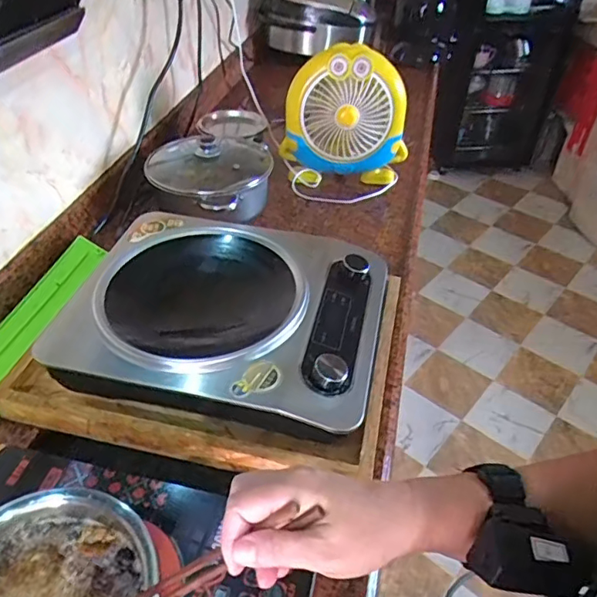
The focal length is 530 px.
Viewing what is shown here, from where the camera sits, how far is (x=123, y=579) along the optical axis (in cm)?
46.9

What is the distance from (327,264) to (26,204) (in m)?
0.483

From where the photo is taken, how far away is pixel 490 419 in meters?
1.688

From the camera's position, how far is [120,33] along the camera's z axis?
103.4 centimetres

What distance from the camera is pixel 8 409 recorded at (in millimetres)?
667

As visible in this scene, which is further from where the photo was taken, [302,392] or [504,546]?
[302,392]

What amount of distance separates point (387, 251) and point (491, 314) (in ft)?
4.220

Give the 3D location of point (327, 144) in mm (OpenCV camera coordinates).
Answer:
(67, -358, 1230)

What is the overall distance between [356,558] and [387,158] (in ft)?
3.317

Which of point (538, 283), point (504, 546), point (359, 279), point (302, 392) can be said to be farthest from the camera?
point (538, 283)

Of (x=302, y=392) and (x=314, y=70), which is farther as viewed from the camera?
(x=314, y=70)

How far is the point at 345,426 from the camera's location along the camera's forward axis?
58.6 centimetres

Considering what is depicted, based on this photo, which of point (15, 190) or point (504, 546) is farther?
point (15, 190)

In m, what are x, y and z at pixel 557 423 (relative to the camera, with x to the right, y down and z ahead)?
(0.800, 0.387, 1.632)

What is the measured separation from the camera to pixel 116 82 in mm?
1046

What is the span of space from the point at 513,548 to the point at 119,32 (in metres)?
1.091

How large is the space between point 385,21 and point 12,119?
2.145m

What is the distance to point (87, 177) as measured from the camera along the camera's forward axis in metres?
0.992

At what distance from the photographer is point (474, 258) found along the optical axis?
8.304 feet

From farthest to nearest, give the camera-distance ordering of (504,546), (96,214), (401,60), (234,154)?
(401,60)
(234,154)
(96,214)
(504,546)

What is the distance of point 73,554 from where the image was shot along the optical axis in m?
0.483

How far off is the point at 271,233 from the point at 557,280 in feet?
6.347

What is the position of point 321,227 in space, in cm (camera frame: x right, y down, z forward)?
(4.7, -14.5, 108.4)
